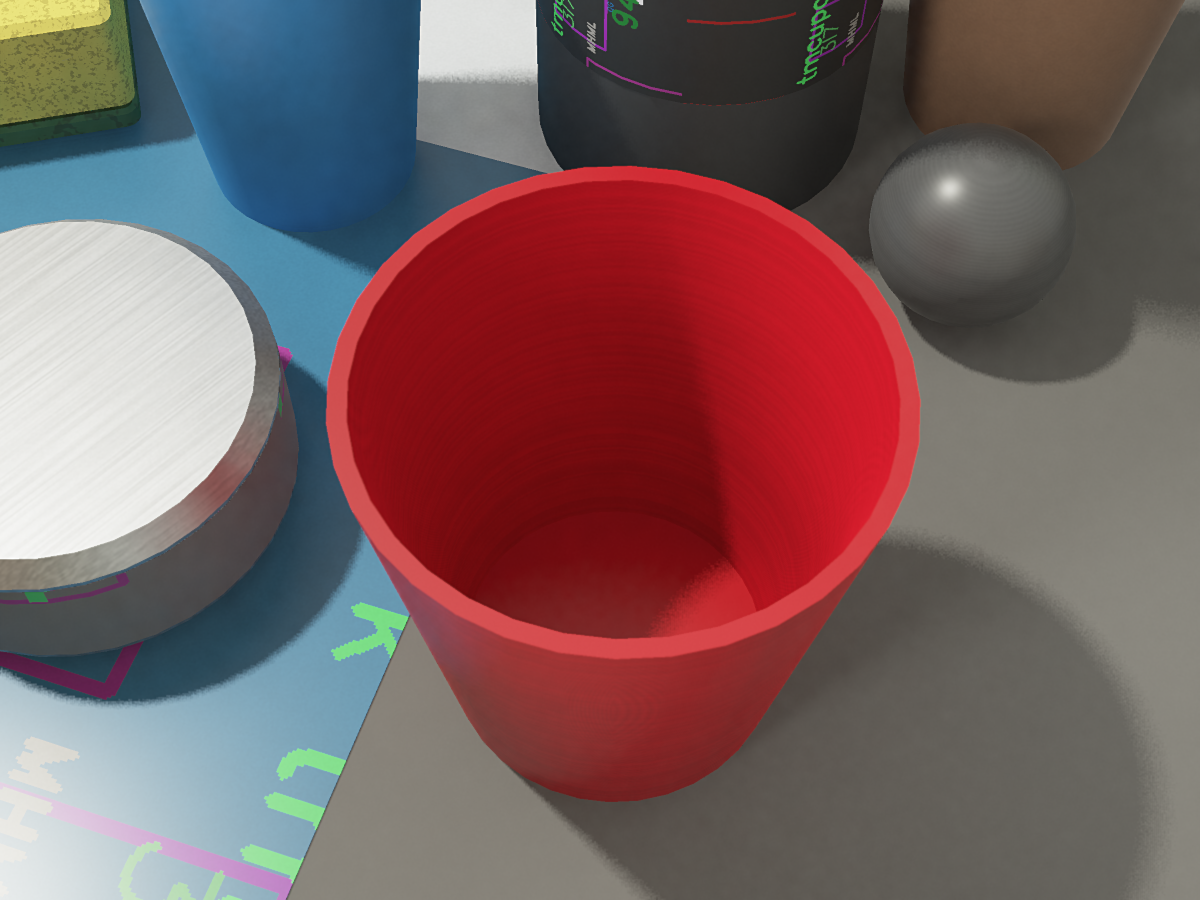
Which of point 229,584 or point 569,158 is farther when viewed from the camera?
point 569,158

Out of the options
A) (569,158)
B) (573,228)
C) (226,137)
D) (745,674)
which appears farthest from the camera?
(569,158)

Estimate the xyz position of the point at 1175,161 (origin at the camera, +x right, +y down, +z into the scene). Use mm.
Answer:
(134, -67, 408)

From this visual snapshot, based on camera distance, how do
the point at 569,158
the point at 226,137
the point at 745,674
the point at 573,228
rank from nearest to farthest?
the point at 745,674, the point at 573,228, the point at 226,137, the point at 569,158

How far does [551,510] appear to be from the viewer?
34.7 cm

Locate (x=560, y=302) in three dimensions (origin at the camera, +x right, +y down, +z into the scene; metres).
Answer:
(-0.007, -0.026, 0.306)

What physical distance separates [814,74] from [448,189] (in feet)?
0.294

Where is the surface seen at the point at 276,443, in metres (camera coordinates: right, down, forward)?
(-0.062, -0.001, 0.334)

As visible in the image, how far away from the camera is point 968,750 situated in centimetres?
32.9

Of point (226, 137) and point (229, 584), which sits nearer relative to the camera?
point (229, 584)

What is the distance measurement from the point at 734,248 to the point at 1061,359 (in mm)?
116

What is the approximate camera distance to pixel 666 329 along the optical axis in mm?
312

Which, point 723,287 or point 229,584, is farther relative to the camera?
point 229,584

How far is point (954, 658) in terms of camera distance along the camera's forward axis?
0.339 m

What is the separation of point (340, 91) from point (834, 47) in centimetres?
10.1

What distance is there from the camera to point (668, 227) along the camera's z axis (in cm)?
29.4

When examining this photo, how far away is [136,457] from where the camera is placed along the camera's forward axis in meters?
0.320

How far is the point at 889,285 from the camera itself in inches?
14.55

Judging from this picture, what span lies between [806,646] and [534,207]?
8.4cm

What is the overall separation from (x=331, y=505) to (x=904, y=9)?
194 mm

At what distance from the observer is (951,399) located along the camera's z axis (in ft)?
1.219

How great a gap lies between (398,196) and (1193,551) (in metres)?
0.189

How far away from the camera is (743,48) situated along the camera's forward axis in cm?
34.8
